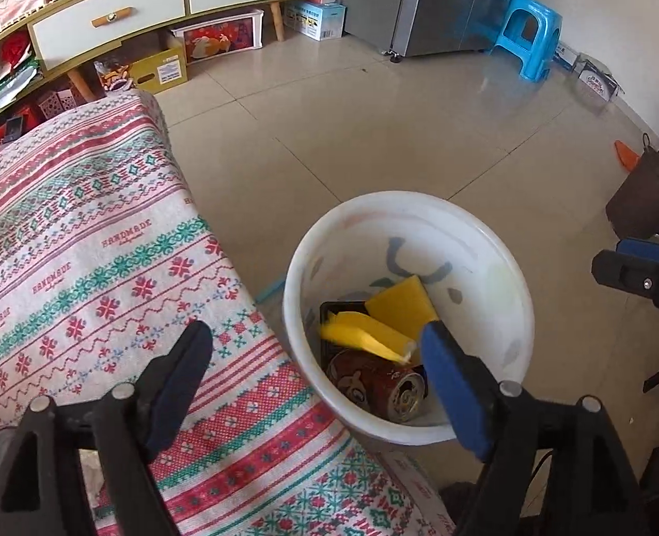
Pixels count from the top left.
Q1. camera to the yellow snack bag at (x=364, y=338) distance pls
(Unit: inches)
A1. 10.8 in.

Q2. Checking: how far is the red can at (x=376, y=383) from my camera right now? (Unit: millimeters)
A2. The red can at (x=376, y=383) sits about 262 mm away.

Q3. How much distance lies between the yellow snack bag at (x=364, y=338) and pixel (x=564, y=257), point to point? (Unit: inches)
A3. Straight line: 28.0 in.

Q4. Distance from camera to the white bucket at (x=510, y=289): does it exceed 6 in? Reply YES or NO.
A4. YES

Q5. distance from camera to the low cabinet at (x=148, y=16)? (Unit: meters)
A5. Roughly 0.601 m.

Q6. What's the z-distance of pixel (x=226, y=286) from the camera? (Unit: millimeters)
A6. It's about 190 mm away.

